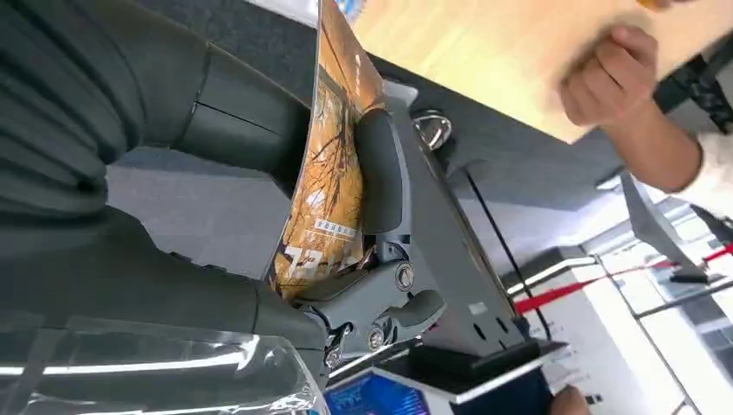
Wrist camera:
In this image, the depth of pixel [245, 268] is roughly 241 cm.
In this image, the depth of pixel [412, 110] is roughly 156 cm.
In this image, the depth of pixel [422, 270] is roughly 107 cm.
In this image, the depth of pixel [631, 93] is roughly 38 cm.
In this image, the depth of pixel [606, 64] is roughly 38 cm.
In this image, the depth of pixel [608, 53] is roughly 37 cm.
